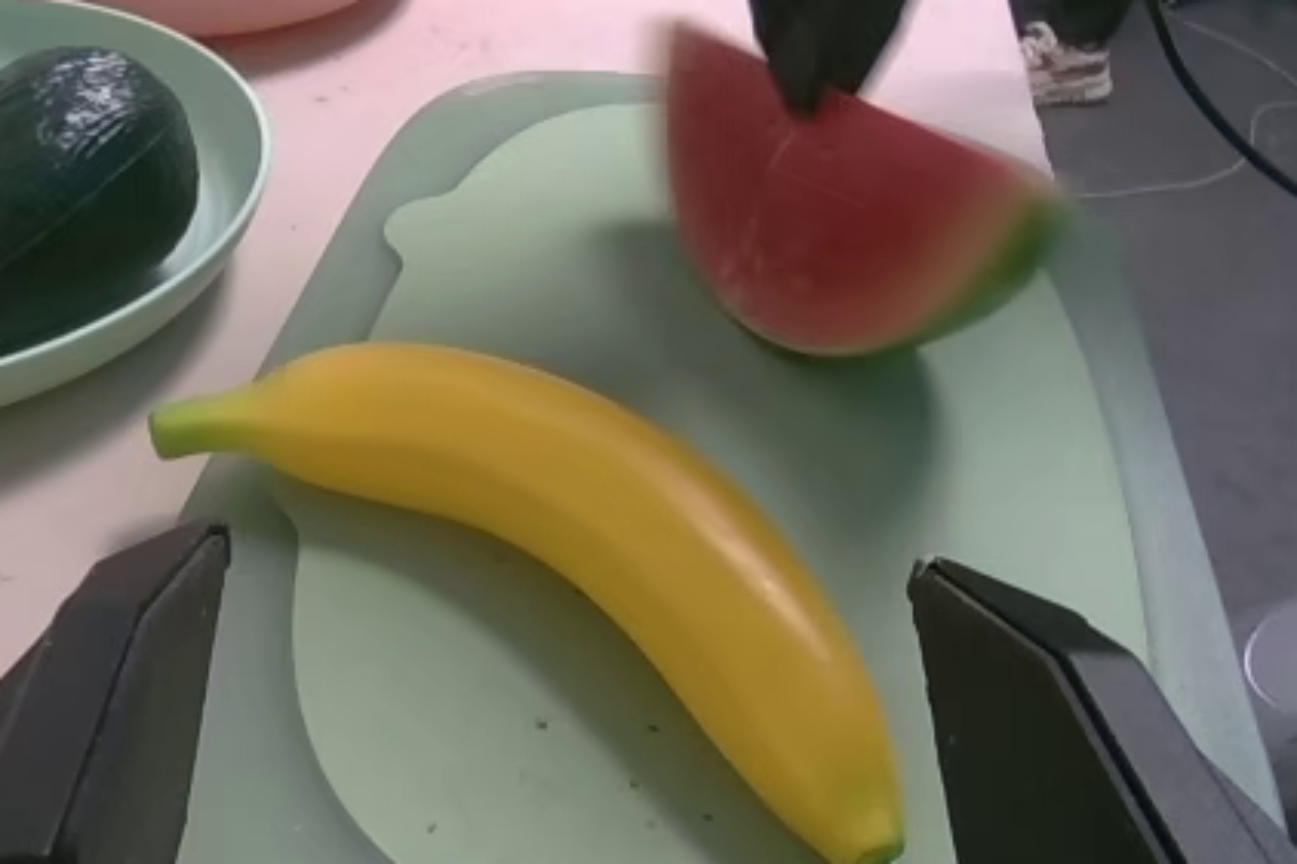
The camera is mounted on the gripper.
Input: Find the true width of the watermelon wedge.
Output: Close to 59 mm.
Input: How far does the camera sit from the banana?
Output: The depth is 248 mm.
Input: For the log: distance between the banana located at (493,444) and the watermelon wedge located at (849,229)?
Output: It comes to 99 mm.
